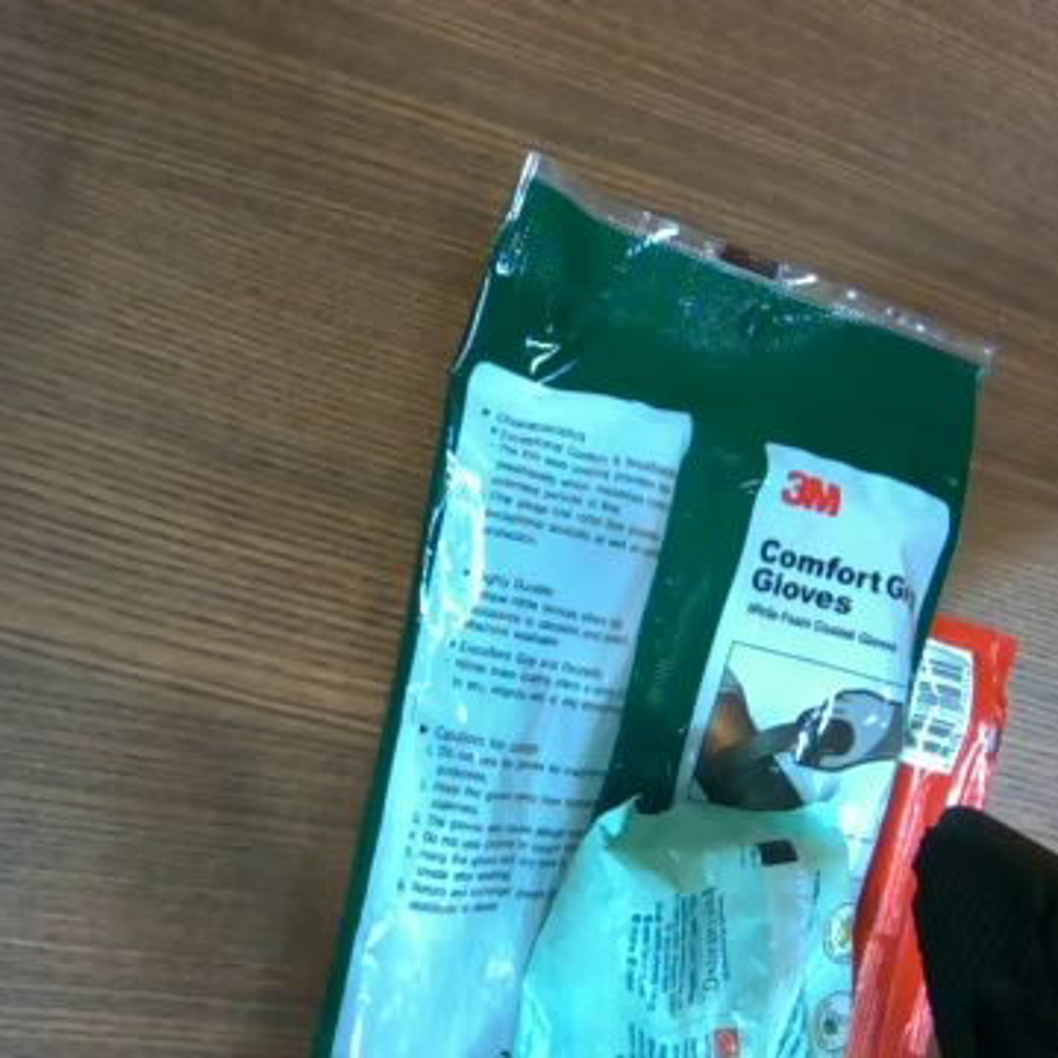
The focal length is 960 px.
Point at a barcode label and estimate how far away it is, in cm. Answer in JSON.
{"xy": [944, 671], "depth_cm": 23.8}
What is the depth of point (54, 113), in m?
0.189
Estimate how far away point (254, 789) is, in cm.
20.2
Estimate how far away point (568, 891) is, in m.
0.187
